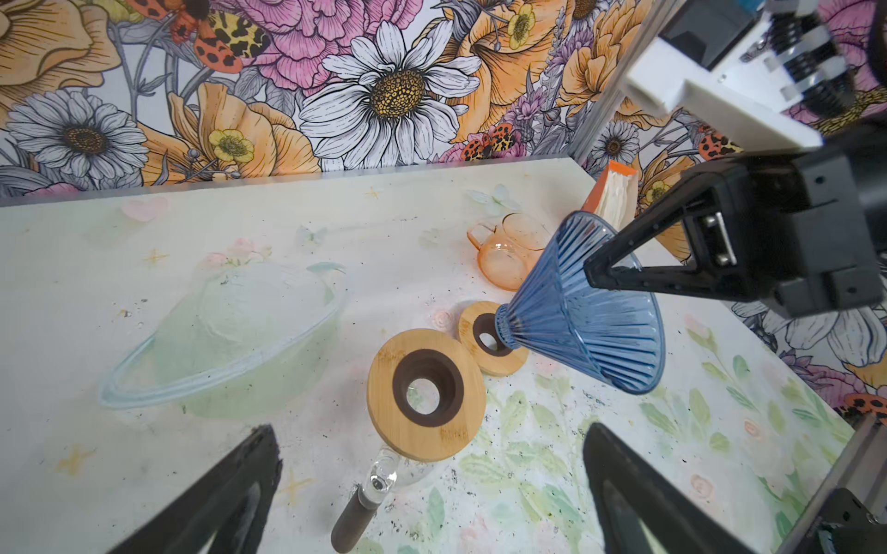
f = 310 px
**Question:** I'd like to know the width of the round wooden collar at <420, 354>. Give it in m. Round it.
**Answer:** 0.10 m

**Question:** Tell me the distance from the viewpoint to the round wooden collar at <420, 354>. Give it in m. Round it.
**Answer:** 0.27 m

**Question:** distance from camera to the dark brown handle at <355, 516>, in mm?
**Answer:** 233 mm

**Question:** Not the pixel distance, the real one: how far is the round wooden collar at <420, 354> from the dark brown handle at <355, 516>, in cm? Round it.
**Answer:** 12 cm

